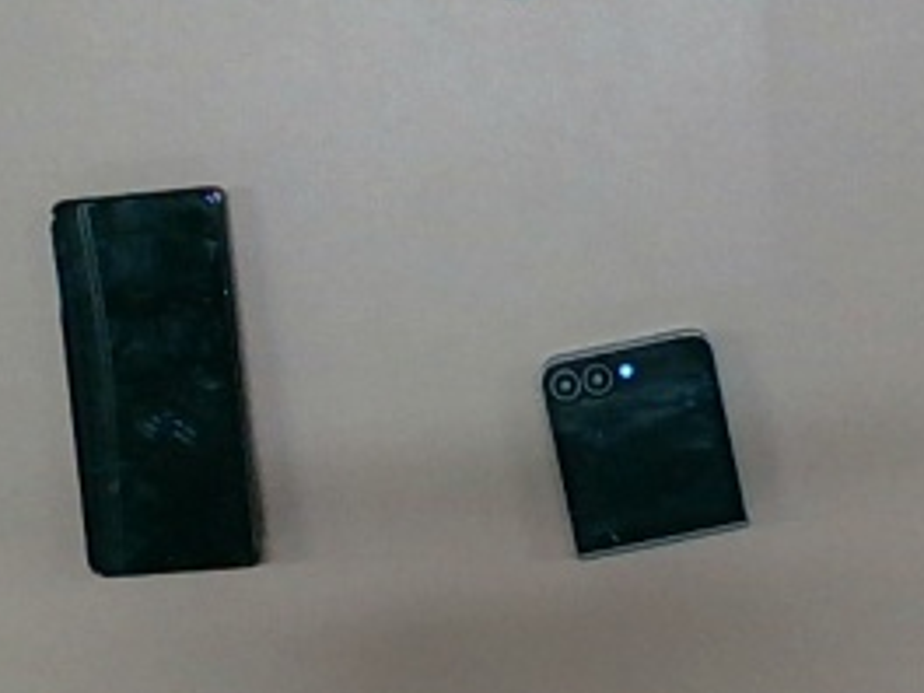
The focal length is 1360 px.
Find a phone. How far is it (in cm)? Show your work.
Location: (141, 260)
Opposite edges: (136, 193), (178, 568)
Size in the image = √((178 - 136)² + (568 - 193)²) = 377 px
Actual size ≈ 15.5 cm
Distance from the camera = focal length · actual size / size in the image = 1360 · 15.5 / 377 = 55.9 cm
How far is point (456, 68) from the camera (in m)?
0.545
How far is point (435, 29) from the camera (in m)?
0.543
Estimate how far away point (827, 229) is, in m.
0.548
